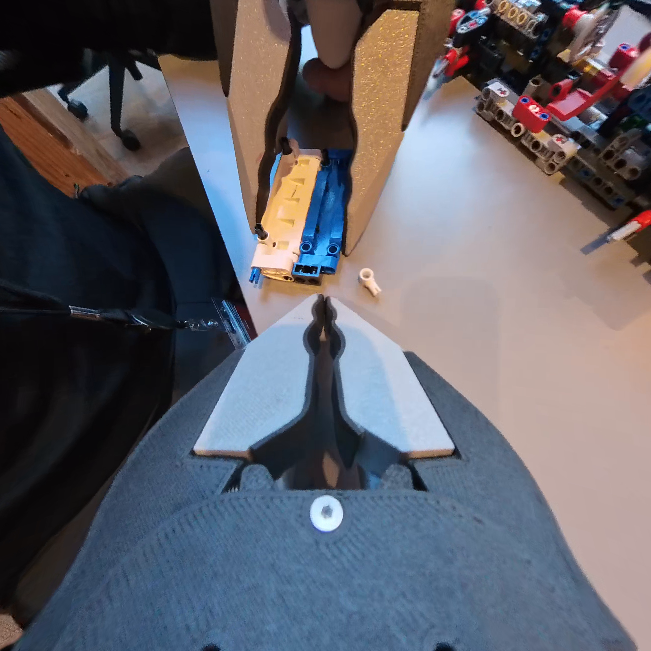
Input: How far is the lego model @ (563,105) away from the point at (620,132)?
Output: Approx. 3.6 centimeters
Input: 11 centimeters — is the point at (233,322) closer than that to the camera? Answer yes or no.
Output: No
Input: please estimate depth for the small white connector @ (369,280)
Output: Approx. 15.4 centimeters
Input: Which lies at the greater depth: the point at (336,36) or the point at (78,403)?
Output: The point at (78,403)
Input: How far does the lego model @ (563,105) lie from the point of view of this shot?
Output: Approx. 15.9 centimeters
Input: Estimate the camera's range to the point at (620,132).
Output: Approx. 15.8 centimeters
